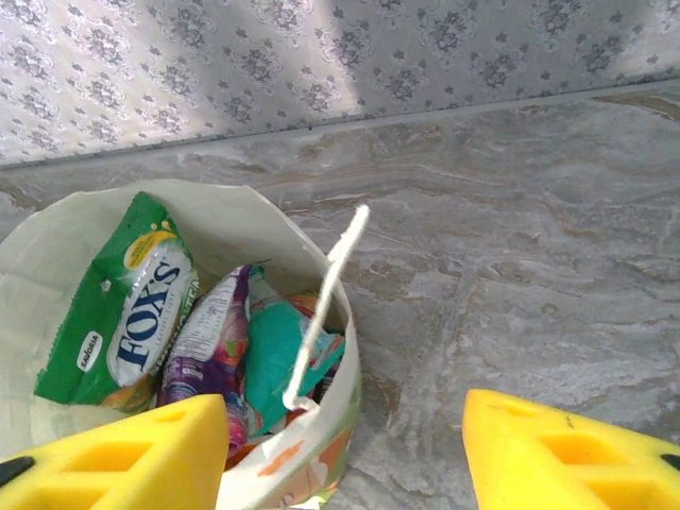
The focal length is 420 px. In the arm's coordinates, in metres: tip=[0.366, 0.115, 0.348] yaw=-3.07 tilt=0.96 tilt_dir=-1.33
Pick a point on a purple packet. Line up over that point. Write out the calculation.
Purple packet: pixel (206, 361)
Where the gripper would land: (435, 462)
Error right in the image ~ -0.126 m
Error up in the image ~ 0.055 m
Image right, in the arm's axes = (cos(yaw), sin(yaw)) = (cos(-3.07), sin(-3.07)) = (-0.997, -0.072)
Image up, in the arm's axes = (-sin(yaw), cos(yaw)) = (0.072, -0.997)
Move = error right * image right + error up * image up = -0.126 * (-0.997, -0.072) + 0.055 * (0.072, -0.997) = (0.130, -0.046) m
Target = tip + move = (0.366, 0.115) + (0.130, -0.046) = (0.496, 0.069) m
Distance to move = sqrt(0.130**2 + (-0.046)**2) = 0.138 m
Lined up to begin with (within 0.02 m)? 0.138 >= 0.02, so no
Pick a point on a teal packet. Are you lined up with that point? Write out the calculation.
Teal packet: pixel (277, 328)
Where the gripper would land: (435, 462)
Error right in the image ~ -0.094 m
Error up in the image ~ 0.086 m
Image right, in the arm's axes = (cos(yaw), sin(yaw)) = (cos(-3.07), sin(-3.07)) = (-0.997, -0.072)
Image up, in the arm's axes = (-sin(yaw), cos(yaw)) = (0.072, -0.997)
Move = error right * image right + error up * image up = -0.094 * (-0.997, -0.072) + 0.086 * (0.072, -0.997) = (0.100, -0.079) m
Target = tip + move = (0.366, 0.115) + (0.100, -0.079) = (0.466, 0.036) m
Distance to move = sqrt(0.100**2 + (-0.079)**2) = 0.127 m
Lined up (within 0.02 m)? 0.127 >= 0.02, so no
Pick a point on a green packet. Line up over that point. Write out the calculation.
Green packet: pixel (131, 305)
Where the gripper would land: (435, 462)
Error right in the image ~ -0.161 m
Error up in the image ~ 0.085 m
Image right, in the arm's axes = (cos(yaw), sin(yaw)) = (cos(-3.07), sin(-3.07)) = (-0.997, -0.072)
Image up, in the arm's axes = (-sin(yaw), cos(yaw)) = (0.072, -0.997)
Move = error right * image right + error up * image up = -0.161 * (-0.997, -0.072) + 0.085 * (0.072, -0.997) = (0.167, -0.073) m
Target = tip + move = (0.366, 0.115) + (0.167, -0.073) = (0.533, 0.042) m
Distance to move = sqrt(0.167**2 + (-0.073)**2) = 0.182 m
Lined up to begin with (within 0.02 m)? 0.182 >= 0.02, so no
